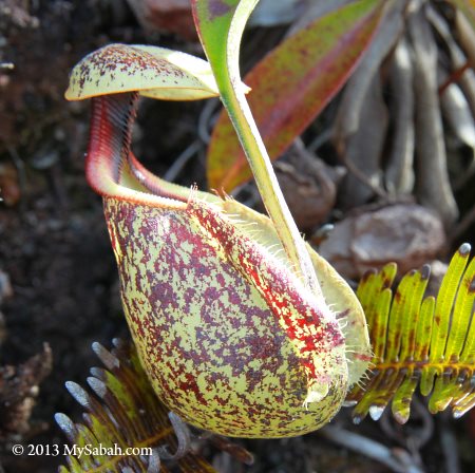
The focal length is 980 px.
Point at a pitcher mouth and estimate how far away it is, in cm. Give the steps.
Position in the image: (121, 159)
Endpoints: (92, 99), (176, 209)
Apparent size = √((176 − 92)² + (209 − 99)²) = 138 px
True size ≈ 3.9 cm
Depth = focal length × true size ÷ apparent size = 980 × 3.9 ÷ 138 = 27.7 cm
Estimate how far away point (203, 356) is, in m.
0.25
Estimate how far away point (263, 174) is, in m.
0.25
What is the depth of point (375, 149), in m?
0.36
